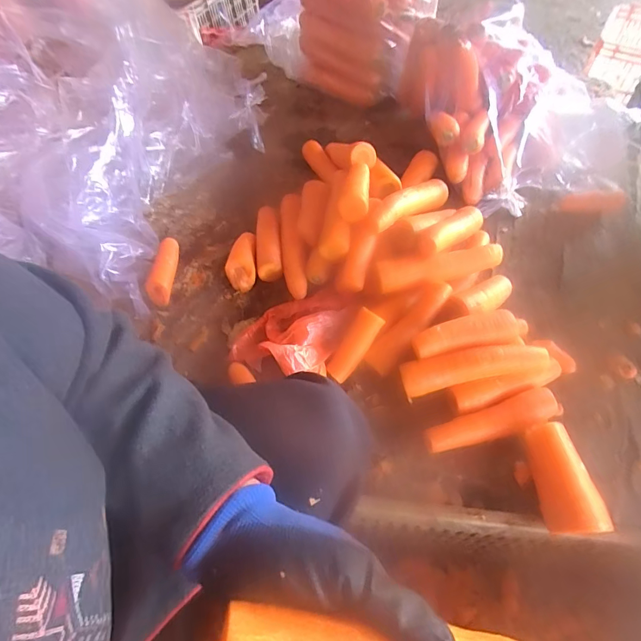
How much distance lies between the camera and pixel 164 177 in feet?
2.469

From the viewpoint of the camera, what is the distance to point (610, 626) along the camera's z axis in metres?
0.570

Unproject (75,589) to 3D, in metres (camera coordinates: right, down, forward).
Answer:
(-0.119, 0.130, 0.205)

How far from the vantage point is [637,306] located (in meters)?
0.585

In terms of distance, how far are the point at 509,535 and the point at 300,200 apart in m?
0.545

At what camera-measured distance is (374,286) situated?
1.878 feet

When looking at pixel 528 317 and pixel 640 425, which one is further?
pixel 528 317

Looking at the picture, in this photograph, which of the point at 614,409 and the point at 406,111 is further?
the point at 406,111

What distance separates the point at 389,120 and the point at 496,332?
0.636 metres

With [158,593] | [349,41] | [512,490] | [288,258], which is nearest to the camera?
[158,593]

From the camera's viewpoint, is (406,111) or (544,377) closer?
(544,377)

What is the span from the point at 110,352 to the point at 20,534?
0.143 metres

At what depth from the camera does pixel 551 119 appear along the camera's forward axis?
2.348 feet

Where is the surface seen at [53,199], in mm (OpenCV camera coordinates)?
(-425, -193, 658)

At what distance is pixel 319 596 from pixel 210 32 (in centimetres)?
154.2

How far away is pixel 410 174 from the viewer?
0.738m

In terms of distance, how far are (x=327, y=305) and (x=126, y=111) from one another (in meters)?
0.431

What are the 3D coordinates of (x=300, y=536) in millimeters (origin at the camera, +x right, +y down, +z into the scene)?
(-11, 124, 239)

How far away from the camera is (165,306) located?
61.8cm

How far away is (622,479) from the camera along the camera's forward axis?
0.459 m

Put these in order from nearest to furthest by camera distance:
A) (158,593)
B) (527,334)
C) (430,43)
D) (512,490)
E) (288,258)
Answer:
(158,593)
(512,490)
(527,334)
(288,258)
(430,43)

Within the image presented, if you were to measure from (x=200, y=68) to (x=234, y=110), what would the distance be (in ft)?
0.322

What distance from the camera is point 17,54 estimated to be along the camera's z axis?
2.155 ft
